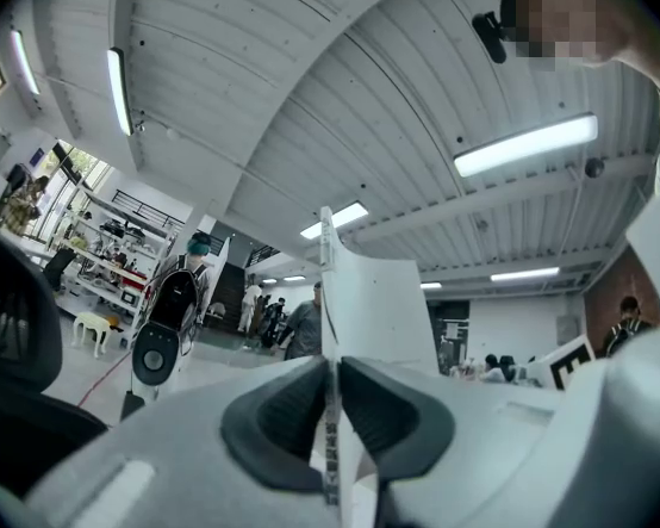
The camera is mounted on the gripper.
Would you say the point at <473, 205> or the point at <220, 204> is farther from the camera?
point at <220, 204>

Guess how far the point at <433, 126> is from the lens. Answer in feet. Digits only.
4.0

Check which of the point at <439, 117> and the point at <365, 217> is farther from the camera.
point at <365, 217>

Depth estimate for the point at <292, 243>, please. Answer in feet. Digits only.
13.4

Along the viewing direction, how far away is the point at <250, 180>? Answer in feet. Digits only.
7.8

